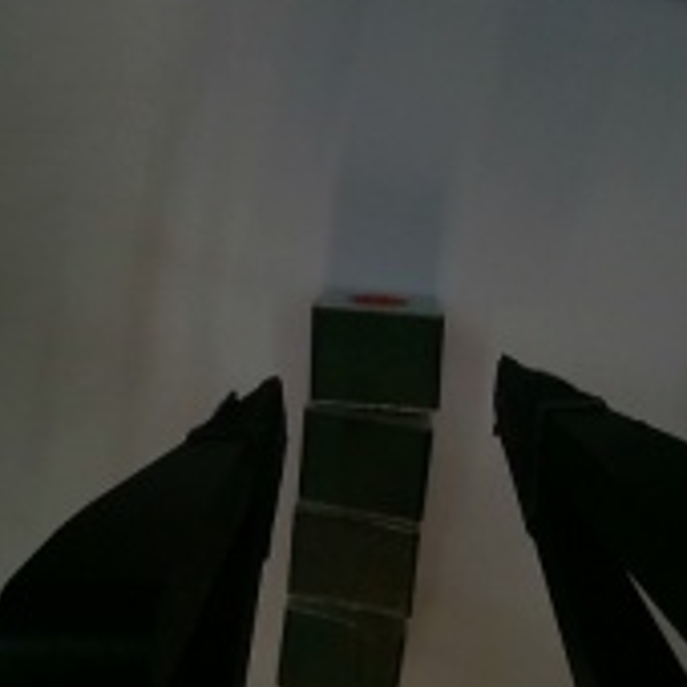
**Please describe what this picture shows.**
The dim picture shows a column of dark green blocks, the endmost bearing a red mark on its lighter face, between two black gripper fingers against a pale surface.

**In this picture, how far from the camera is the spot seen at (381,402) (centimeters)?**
16.4 cm.

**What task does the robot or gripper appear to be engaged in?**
It appears to be stacking blocks or handling a stack of them.

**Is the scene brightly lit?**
No, the scene is dimly lit.

